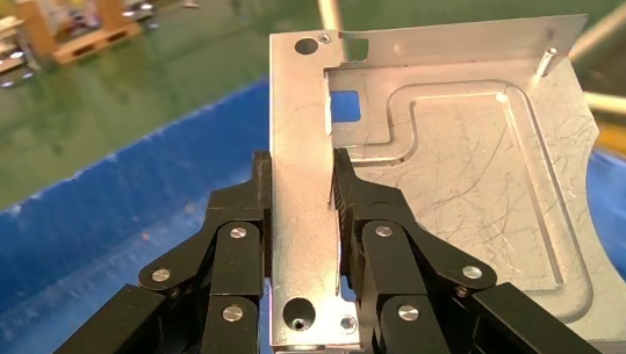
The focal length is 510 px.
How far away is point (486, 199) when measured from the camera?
185 millimetres

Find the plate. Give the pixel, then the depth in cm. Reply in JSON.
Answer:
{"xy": [462, 160], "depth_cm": 19.4}

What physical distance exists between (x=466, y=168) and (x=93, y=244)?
406mm

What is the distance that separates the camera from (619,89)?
1063mm

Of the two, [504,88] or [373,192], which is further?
[504,88]

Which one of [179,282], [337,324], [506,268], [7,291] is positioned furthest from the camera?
[7,291]

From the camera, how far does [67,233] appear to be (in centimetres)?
47.5

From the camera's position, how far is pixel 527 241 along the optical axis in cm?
17.6

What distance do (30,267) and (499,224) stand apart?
1.438ft

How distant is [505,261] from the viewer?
172mm

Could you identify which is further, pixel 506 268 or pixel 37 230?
pixel 37 230

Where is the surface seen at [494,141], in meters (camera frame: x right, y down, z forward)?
(0.068, -0.014, 0.197)

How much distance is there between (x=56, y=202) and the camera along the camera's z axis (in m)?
0.459

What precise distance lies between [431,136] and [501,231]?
4.4 centimetres

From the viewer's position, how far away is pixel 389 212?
0.436ft

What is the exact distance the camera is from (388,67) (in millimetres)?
210

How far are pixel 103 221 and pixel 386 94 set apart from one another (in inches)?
14.90

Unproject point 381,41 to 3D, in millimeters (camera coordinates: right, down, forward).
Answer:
(27, -54, 201)
